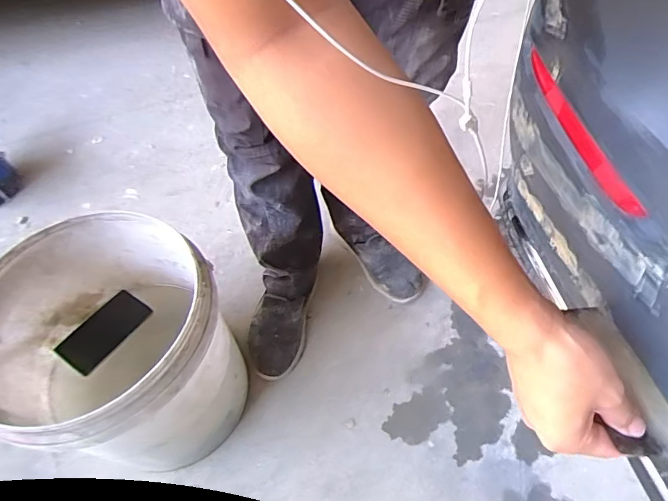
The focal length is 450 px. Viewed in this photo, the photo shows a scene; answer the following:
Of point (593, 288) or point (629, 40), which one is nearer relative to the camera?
point (629, 40)

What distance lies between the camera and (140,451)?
2.123 ft

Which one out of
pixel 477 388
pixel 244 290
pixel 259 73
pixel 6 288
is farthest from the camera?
pixel 244 290

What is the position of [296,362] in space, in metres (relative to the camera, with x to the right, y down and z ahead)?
(-0.070, 0.210, 0.861)

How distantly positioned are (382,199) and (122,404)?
1.346 feet

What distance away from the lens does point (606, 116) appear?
0.347 metres

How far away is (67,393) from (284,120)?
25.97 inches

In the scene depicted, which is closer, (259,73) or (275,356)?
(259,73)

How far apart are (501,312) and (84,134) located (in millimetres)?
1348

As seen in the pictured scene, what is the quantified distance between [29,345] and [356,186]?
0.660m

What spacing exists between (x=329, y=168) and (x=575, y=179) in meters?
0.256

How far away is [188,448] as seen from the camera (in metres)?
0.721

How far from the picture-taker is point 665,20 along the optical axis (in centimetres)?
31.1

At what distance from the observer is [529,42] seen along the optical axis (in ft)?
1.614

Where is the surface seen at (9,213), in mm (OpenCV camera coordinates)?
(-794, -91, 1163)

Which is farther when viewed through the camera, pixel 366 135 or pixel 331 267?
pixel 331 267

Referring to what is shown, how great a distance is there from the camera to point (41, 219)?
1153 mm

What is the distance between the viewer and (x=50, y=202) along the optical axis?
1.179m

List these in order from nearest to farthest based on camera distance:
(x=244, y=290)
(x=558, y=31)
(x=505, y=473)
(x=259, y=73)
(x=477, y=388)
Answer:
(x=259, y=73) → (x=558, y=31) → (x=505, y=473) → (x=477, y=388) → (x=244, y=290)

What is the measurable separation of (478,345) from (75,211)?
0.981 metres

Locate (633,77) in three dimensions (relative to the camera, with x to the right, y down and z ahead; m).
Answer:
(0.226, -0.130, 0.329)

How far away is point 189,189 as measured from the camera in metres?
1.153

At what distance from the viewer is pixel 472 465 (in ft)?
2.462
